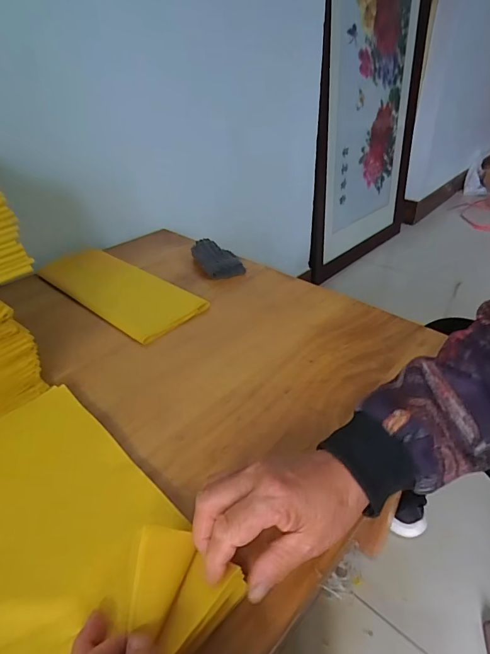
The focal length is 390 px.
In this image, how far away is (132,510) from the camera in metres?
0.32

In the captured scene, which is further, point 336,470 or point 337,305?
point 337,305

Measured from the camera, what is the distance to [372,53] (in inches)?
53.87

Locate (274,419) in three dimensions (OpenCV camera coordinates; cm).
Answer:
(3.1, 9.6, 41.1)

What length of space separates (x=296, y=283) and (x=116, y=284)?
0.963ft

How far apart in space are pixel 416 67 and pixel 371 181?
1.686 feet

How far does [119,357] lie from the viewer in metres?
0.50

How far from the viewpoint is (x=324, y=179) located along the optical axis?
4.789 ft

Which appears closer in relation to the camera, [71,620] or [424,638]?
[71,620]

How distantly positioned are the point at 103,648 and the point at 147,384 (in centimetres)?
26.1

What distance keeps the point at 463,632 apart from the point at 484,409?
0.56 meters

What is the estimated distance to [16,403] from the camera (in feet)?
1.42

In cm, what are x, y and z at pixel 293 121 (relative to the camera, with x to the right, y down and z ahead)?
(14.3, -61.2, 117.3)

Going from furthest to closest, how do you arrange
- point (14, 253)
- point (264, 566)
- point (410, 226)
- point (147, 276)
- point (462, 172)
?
point (462, 172), point (410, 226), point (147, 276), point (14, 253), point (264, 566)

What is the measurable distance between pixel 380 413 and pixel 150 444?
0.22m

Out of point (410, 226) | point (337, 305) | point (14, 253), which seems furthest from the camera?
point (410, 226)

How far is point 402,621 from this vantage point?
64.2cm

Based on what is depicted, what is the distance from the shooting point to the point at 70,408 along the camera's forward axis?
0.41 m

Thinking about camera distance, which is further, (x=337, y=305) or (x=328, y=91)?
(x=328, y=91)

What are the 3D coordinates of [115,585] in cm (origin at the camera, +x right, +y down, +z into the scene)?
(-9.1, 18.1, 27.6)

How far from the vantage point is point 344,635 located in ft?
2.08

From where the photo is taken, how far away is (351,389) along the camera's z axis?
0.44 metres

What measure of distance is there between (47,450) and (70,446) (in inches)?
0.79
